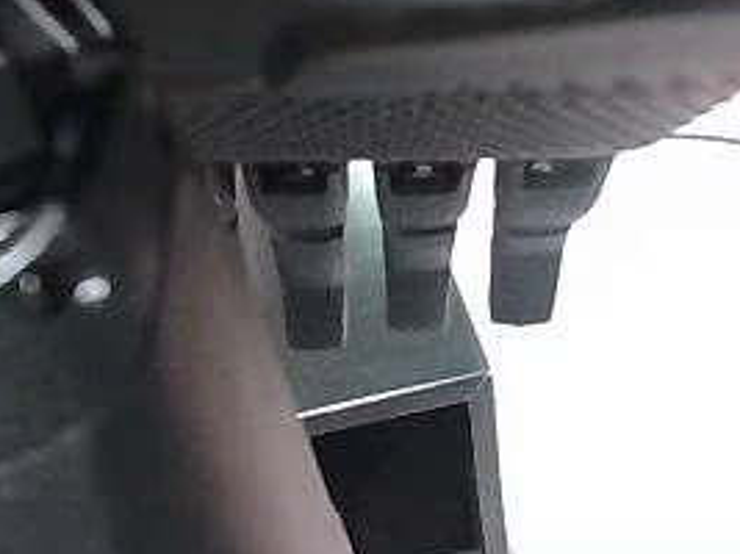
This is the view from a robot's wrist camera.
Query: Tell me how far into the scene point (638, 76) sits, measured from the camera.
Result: 2.6 inches from the camera.
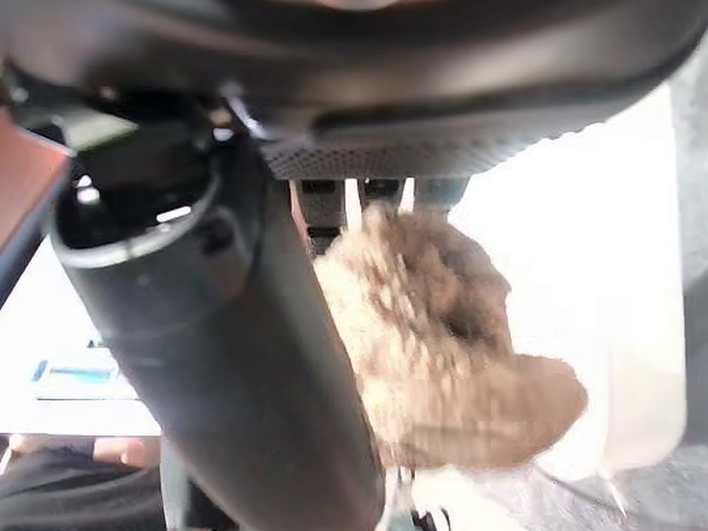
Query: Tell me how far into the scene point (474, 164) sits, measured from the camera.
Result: 3.0 inches from the camera.
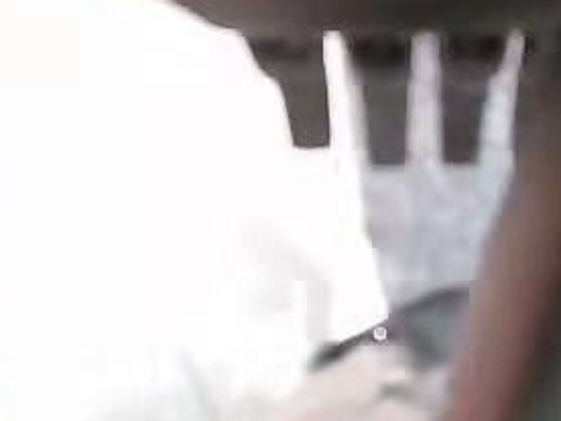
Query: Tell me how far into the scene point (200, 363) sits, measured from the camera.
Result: 29.1 inches from the camera.
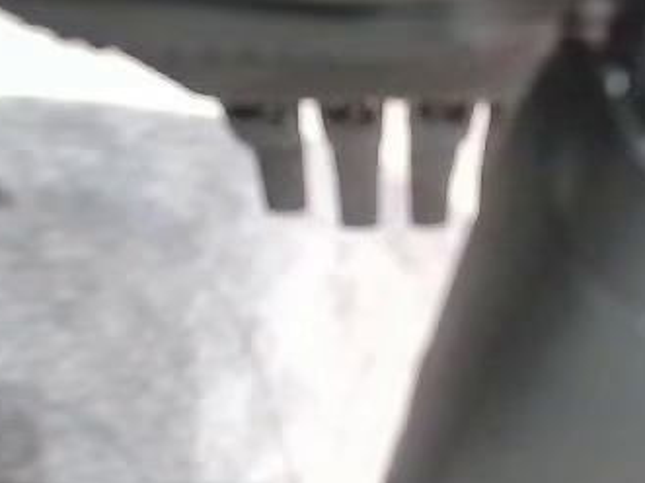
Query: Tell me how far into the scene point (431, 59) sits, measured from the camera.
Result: 2.6 inches from the camera.
